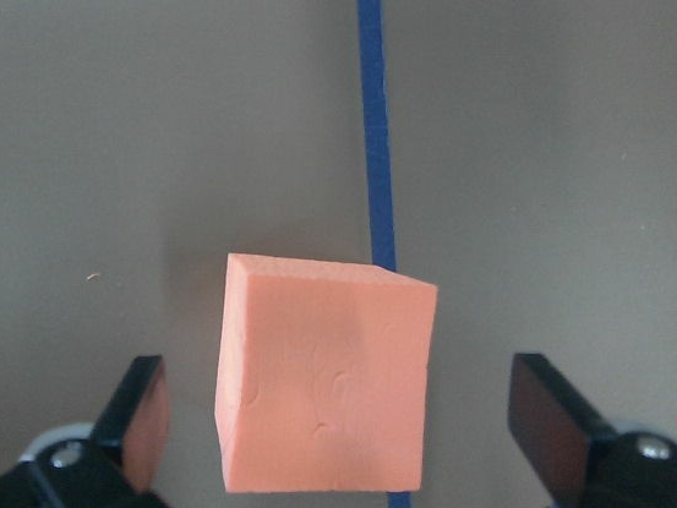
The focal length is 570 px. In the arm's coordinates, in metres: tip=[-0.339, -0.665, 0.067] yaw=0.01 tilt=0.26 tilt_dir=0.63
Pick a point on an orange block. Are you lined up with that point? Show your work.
Orange block: at (322, 372)
Going straight down, the gripper lands at: (332, 367)
Offset right in the picture ~ -0.002 m
Offset up in the picture ~ -0.002 m
Picture right, in the arm's axes = (cos(yaw), sin(yaw)) = (cos(0.01), sin(0.01)) = (1.000, 0.010)
Picture up, in the arm's axes = (-sin(yaw), cos(yaw)) = (-0.010, 1.000)
Move = offset right * picture right + offset up * picture up = -0.002 * (1.000, 0.010) + (-0.002) * (-0.010, 1.000) = (-0.002, -0.002) m
Goal = tip + move = (-0.339, -0.665) + (-0.002, -0.002) = (-0.341, -0.667) m
Length of the move = sqrt((-0.002)**2 + (-0.002)**2) = 0.003 m
Lined up (within 0.02 m)? 0.003 < 0.02, so yes
